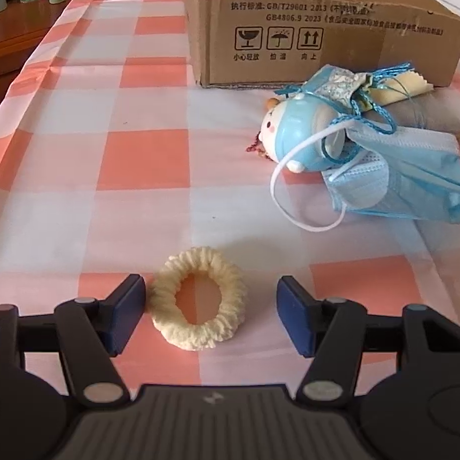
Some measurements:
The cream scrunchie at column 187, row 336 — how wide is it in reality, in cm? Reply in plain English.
4.0 centimetres or so.
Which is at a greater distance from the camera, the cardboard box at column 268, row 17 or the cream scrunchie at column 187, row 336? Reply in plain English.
The more distant is the cardboard box.
